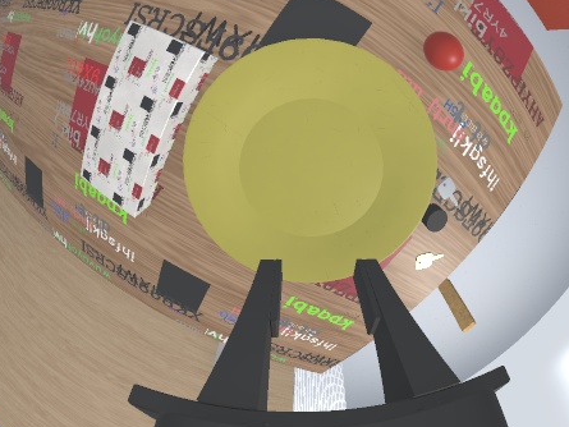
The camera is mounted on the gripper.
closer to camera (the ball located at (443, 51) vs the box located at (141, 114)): The ball
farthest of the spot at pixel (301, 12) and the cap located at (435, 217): The cap located at (435, 217)
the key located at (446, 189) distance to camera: 235mm
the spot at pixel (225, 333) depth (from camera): 385mm
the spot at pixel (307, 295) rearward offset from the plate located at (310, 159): 91mm
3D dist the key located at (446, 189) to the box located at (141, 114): 347mm
